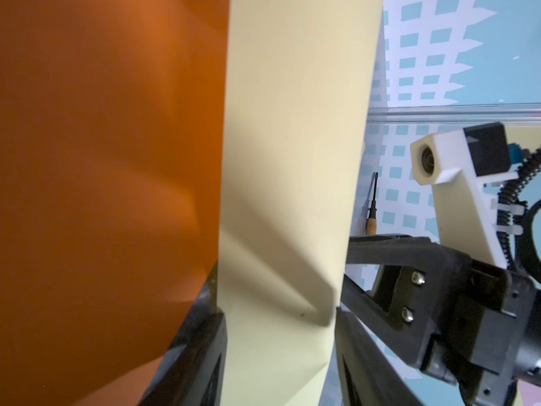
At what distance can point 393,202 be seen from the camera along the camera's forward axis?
629 mm

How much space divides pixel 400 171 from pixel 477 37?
30.9 centimetres

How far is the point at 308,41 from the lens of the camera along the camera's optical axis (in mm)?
60

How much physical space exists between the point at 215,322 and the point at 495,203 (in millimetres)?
188

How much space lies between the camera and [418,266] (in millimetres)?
135

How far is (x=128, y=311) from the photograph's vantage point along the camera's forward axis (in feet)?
0.21

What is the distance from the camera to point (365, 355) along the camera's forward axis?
0.230 ft

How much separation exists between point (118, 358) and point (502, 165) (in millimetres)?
216

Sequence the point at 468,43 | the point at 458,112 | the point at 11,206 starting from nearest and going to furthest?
the point at 11,206 < the point at 468,43 < the point at 458,112

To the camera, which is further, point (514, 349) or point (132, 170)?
point (514, 349)

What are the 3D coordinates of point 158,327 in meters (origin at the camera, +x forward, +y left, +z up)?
(0.075, 0.035, -0.037)

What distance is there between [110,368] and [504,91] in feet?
2.48

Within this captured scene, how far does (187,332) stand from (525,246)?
21.6 cm

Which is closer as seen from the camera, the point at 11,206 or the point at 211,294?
the point at 11,206

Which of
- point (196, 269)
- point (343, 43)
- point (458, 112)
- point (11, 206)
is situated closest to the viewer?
point (11, 206)

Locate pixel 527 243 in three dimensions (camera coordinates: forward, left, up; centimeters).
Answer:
(15.5, -17.6, -2.6)

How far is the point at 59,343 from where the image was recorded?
5.3cm

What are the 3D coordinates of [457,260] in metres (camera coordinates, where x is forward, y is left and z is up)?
(0.129, -0.105, -0.030)

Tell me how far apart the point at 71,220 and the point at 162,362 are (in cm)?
5.4

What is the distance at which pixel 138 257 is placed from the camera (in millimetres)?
65

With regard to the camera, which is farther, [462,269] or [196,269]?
[462,269]

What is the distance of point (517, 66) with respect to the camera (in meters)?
0.43

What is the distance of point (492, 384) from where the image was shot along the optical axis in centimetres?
11.7
